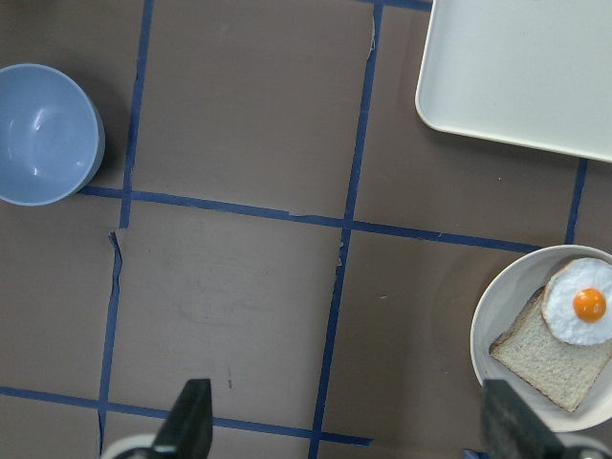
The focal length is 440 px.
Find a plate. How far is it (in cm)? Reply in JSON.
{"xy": [511, 289], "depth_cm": 47.5}
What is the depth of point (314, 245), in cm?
48.3
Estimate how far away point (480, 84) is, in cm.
46.9
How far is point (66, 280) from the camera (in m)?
0.486
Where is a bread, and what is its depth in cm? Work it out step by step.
Position in the image: (561, 368)
Edges: (514, 319), (594, 381)
Size in the image = √((594 − 514)² + (381 − 319)²) = 101 px
Physical size ≈ 10.7 cm
Distance from the camera = focal length × physical size ÷ size in the image = 440 × 10.7 ÷ 101 = 46.6 cm
